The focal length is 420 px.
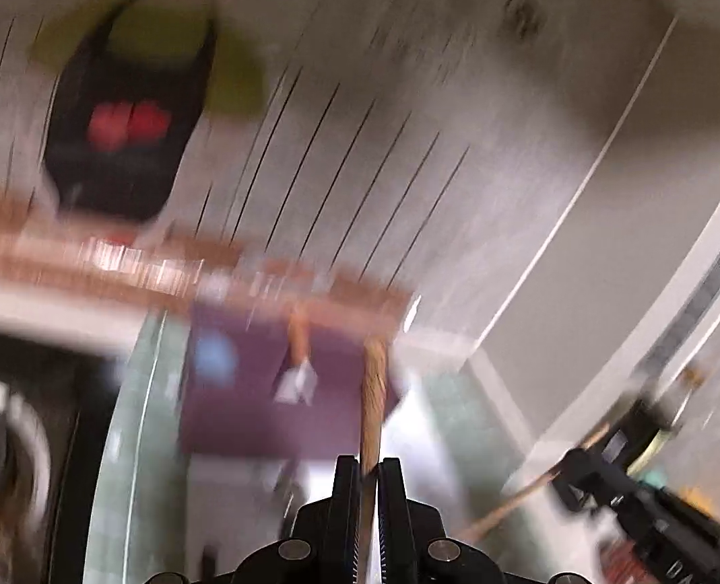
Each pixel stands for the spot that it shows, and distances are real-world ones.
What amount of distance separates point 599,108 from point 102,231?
616 mm

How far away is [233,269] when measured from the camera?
1.520 feet

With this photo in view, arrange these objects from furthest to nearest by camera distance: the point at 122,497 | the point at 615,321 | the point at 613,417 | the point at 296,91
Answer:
the point at 613,417 > the point at 615,321 > the point at 296,91 > the point at 122,497

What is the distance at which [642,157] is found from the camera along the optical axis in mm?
420

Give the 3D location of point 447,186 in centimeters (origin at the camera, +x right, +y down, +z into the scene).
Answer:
(10.1, -12.6, 46.9)

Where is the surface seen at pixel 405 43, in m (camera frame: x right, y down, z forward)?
(0.044, -0.256, 0.366)

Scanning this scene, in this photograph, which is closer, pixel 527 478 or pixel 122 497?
pixel 122 497

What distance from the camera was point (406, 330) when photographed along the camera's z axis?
0.571m

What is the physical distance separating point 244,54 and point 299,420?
34.2 cm

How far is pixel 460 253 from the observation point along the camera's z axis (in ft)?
1.724

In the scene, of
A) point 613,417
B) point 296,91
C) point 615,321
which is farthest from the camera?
point 613,417

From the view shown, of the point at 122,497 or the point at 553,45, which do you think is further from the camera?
the point at 553,45

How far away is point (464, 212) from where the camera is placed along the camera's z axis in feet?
1.615

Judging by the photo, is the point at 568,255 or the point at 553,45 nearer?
the point at 553,45

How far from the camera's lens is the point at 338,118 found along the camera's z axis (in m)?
0.399

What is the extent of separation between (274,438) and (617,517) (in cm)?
26.8

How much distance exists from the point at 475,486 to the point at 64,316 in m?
0.522

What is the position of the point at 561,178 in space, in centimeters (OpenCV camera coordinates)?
(26.3, -15.9, 49.1)

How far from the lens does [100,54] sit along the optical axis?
29.6 centimetres

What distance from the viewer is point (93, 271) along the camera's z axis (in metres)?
0.406

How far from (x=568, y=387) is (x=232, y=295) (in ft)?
1.372

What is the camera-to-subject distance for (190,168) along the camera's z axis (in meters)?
0.389

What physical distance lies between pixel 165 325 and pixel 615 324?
517 millimetres
